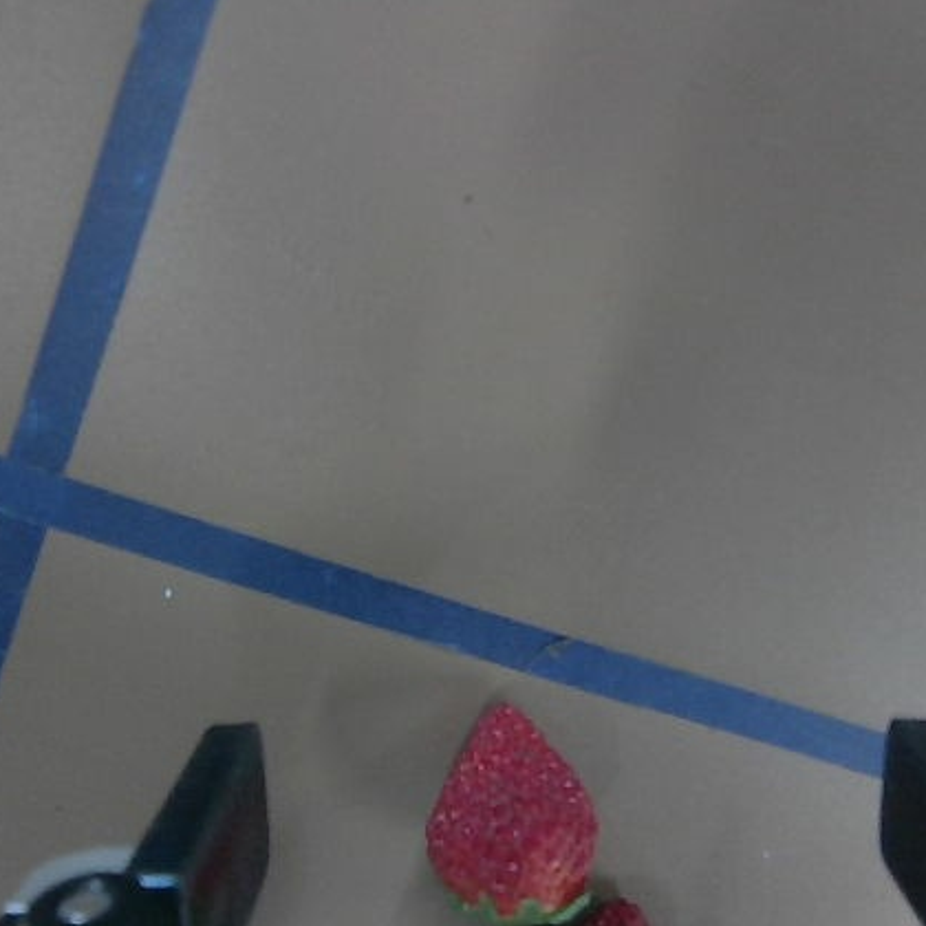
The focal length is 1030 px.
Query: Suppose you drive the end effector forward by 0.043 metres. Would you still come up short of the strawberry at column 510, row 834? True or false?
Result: False.
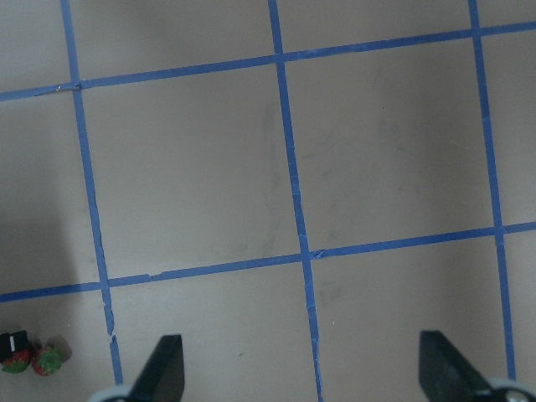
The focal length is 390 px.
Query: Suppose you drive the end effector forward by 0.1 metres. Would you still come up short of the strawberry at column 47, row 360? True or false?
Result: True.
